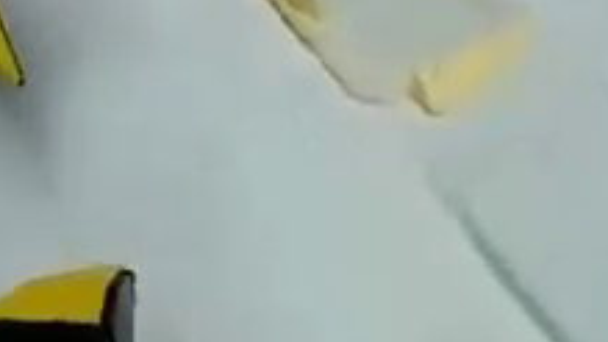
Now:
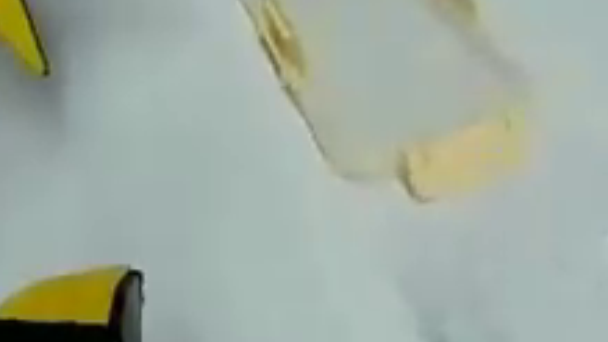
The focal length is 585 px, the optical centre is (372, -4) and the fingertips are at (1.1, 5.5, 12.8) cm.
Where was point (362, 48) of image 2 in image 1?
out of view
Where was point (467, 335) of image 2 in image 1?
[493, 217]
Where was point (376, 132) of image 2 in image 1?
[388, 62]
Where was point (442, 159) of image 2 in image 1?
[450, 80]
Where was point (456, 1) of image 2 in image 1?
out of view
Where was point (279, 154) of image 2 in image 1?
[301, 89]
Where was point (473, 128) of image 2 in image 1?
[475, 53]
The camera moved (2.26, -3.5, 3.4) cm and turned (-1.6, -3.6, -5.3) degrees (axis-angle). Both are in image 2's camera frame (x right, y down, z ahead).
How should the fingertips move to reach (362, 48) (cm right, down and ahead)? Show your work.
In image 1: out of view, so can't triangulate
Depth: about 31.5 cm
Right of the camera = (x - centre x) * depth / focal length = (362 - 372) * 31.5 / 585 = -0.5 cm
Down from the camera = (y - centre y) * depth / focal length = (48 - (-4)) * 31.5 / 585 = 2.8 cm
From the fingertips = (right, down, depth) - fingertips = (-0.5, 2.8, 31.5) - (1.1, 5.5, 12.8) = (-1.6, -2.7, 18.7) cm
Would closing now pinch that exact spot? no
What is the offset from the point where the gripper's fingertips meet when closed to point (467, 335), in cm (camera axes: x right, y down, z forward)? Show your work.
In image 1: (493, 217)
Lens distortion: too large to triangulate
Depth: about 18.9 cm
Right of the camera: about 3.5 cm
Down from the camera: about 12.6 cm
From the fingertips = (right, down, depth) - fingertips = (3.5, 12.6, 18.9) - (1.1, 5.5, 12.8) = (2.4, 7.1, 6.1) cm
Would closing now pinch that exact spot? no
